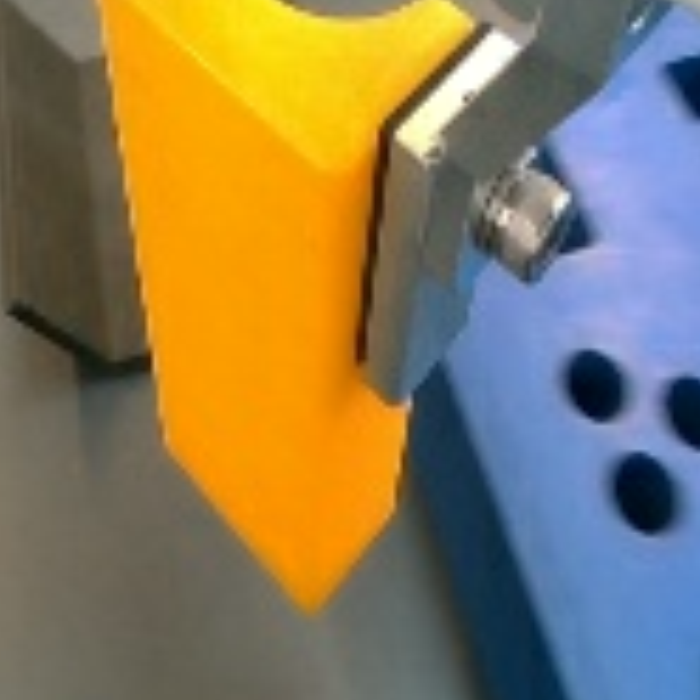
Depth-wise, the spot at 19,239 exceeds the spot at 239,211 by 0.145 m.
In this image, the depth of the spot at 296,369 is roughly 0.138 m.
The camera depth at the spot at 510,516 is 0.226 m.
The spot at 239,211 and the spot at 674,268 sit about 0.181 m from each other.
Between the spot at 104,160 and the spot at 646,635, the more distant from the lens is the spot at 104,160.
The distance from the camera to the spot at 674,268 is 0.270 m.
The real-world distance between the spot at 510,516 and the spot at 296,369 is approximately 0.104 m.
